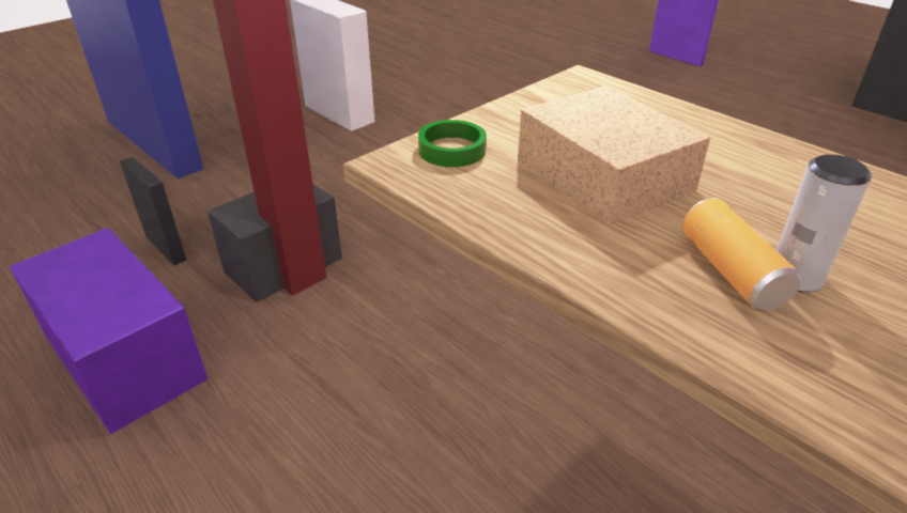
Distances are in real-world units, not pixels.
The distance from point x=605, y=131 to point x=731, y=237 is 20.6 cm.
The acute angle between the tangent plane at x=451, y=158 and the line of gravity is 0°.
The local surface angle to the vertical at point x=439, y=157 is 0°.
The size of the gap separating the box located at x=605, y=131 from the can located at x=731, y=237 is 6.1 cm.
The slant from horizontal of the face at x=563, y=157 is 90°.
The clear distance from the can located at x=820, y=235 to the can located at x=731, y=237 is 0.6 cm.
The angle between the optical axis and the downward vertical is 53°.
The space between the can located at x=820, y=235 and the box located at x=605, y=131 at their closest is 14.8 cm.
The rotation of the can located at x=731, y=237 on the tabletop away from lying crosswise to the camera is 76°.
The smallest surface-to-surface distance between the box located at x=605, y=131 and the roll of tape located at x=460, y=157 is 4.6 cm.
